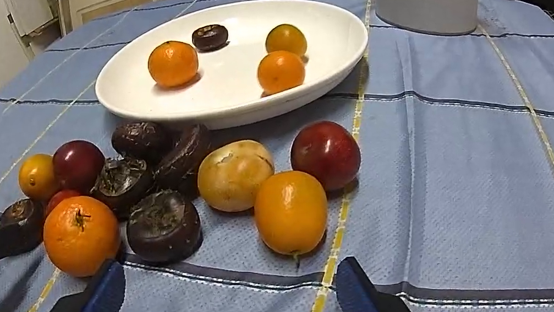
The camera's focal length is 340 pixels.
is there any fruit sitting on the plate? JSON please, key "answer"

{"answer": "yes"}

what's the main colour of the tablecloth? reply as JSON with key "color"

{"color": "blue"}

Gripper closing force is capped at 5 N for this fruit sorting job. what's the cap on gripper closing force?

5 N

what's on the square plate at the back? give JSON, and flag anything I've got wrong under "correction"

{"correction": "the plate is oval, not square", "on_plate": "two orange fruits, a greenish-orange one and a dark brown one"}

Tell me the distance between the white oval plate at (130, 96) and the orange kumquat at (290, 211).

8.6in

